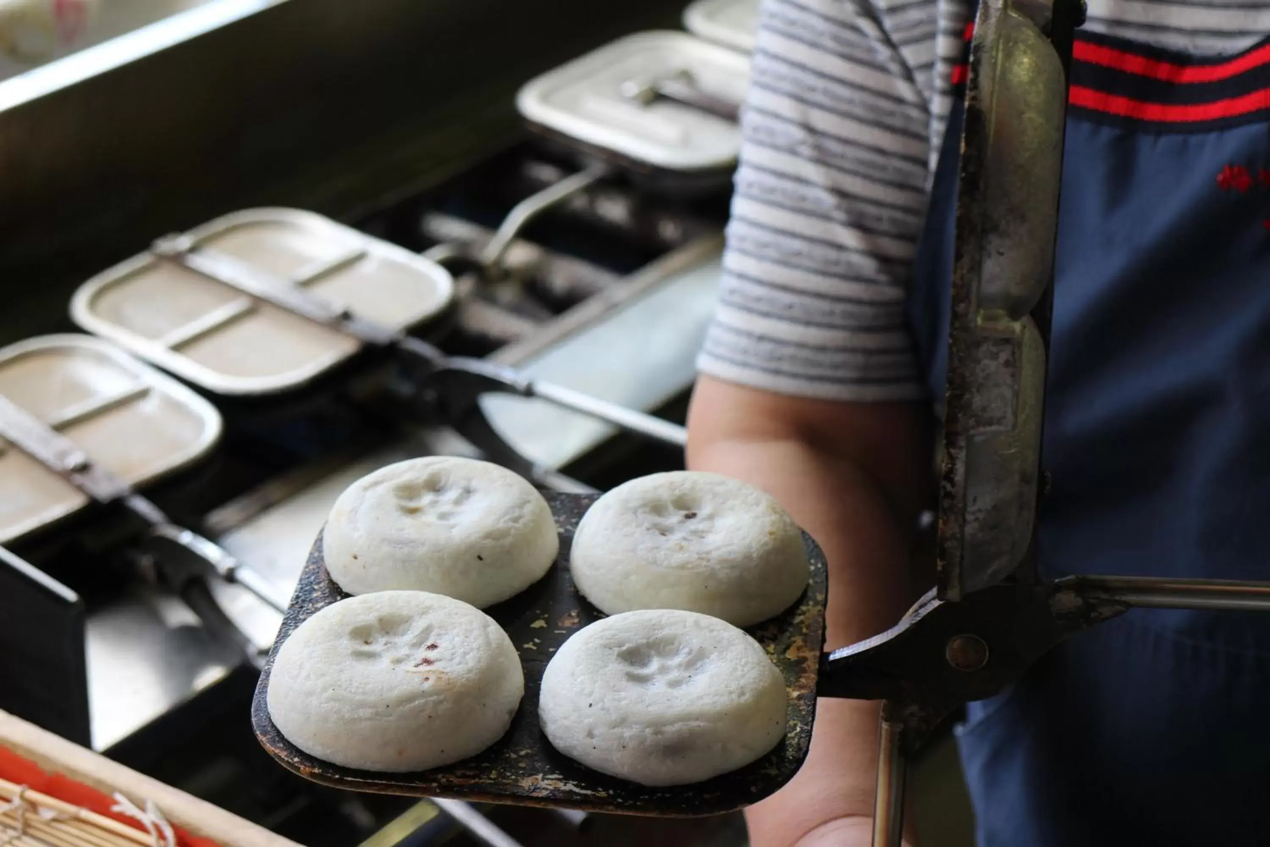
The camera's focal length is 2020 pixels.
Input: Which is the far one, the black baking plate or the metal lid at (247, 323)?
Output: The metal lid
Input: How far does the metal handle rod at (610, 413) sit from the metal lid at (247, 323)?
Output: Around 20.0cm
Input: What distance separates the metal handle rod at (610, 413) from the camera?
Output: Around 86.2cm
